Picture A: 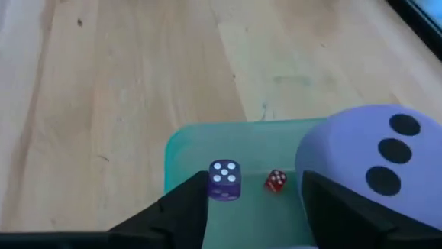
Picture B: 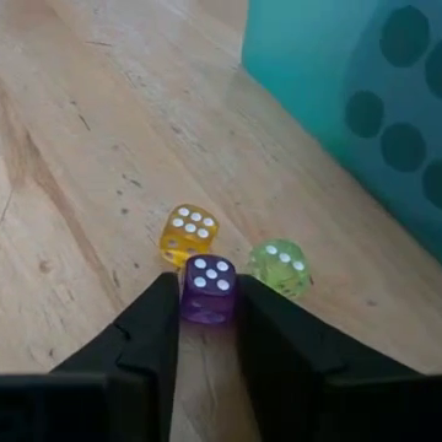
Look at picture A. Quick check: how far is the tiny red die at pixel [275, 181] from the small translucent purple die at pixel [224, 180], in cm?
Roughly 11.1cm.
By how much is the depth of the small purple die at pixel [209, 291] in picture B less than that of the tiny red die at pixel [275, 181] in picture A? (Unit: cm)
10.9cm.
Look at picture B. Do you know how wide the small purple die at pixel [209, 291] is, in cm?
Roughly 1.2cm.
